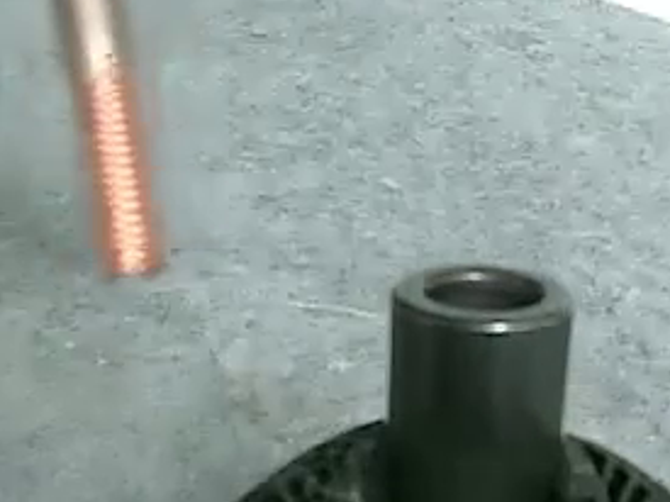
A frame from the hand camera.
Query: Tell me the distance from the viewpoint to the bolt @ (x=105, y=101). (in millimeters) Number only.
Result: 152
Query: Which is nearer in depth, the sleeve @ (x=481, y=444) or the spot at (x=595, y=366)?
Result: sleeve @ (x=481, y=444)
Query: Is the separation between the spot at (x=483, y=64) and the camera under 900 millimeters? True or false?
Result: True
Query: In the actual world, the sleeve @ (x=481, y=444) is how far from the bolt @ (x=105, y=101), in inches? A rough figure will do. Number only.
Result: 3
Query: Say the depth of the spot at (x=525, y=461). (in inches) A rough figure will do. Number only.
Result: 4
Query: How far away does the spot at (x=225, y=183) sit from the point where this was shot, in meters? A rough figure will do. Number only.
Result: 0.36
